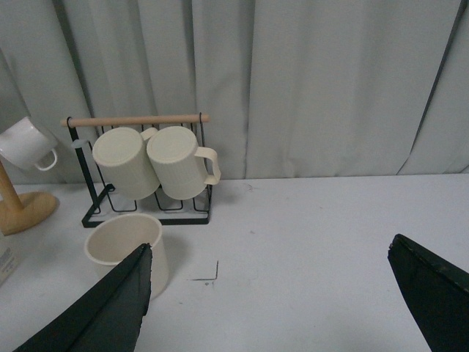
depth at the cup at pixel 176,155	16.5 inches
